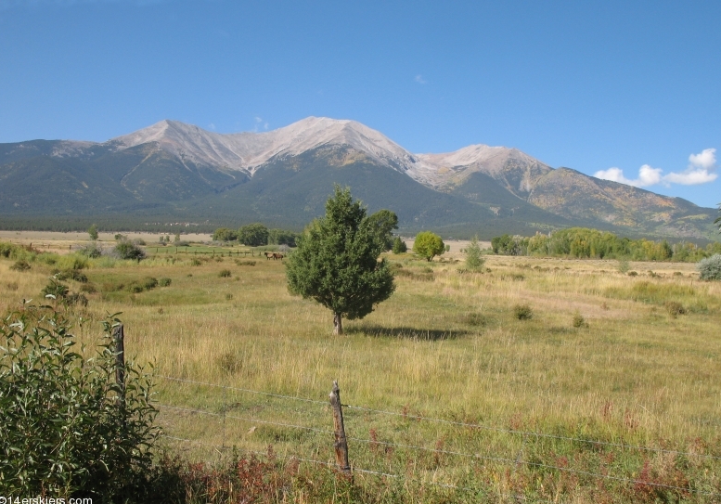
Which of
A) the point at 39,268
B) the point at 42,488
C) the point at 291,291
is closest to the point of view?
the point at 42,488

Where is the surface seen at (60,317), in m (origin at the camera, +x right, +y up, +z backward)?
(-2.64, -0.58, -4.53)

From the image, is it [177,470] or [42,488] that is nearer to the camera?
[42,488]

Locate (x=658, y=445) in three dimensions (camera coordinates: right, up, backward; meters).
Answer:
(4.04, -2.63, -6.94)

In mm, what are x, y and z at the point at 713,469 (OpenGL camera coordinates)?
(4144, -2555, -6010)

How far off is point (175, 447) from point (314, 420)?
2.17m

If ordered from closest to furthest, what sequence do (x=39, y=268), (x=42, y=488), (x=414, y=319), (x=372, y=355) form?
(x=42, y=488) → (x=372, y=355) → (x=414, y=319) → (x=39, y=268)

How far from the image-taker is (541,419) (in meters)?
7.93

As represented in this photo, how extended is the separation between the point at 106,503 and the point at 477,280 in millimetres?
33799

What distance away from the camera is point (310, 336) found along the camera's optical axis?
16.2m

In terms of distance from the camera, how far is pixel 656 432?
7.52 meters

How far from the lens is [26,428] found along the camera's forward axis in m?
4.02

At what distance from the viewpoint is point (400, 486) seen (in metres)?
5.25

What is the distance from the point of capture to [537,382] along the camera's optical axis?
1122 centimetres

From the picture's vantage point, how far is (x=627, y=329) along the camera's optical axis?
20845 mm

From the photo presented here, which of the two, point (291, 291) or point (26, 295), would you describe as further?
point (26, 295)

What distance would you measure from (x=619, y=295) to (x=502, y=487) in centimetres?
3151

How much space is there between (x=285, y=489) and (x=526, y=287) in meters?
32.5

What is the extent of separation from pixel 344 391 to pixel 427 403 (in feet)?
5.10

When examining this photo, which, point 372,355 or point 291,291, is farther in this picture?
point 291,291

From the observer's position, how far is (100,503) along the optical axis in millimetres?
4388

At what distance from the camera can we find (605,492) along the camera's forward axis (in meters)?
5.30

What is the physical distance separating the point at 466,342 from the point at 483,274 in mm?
25543
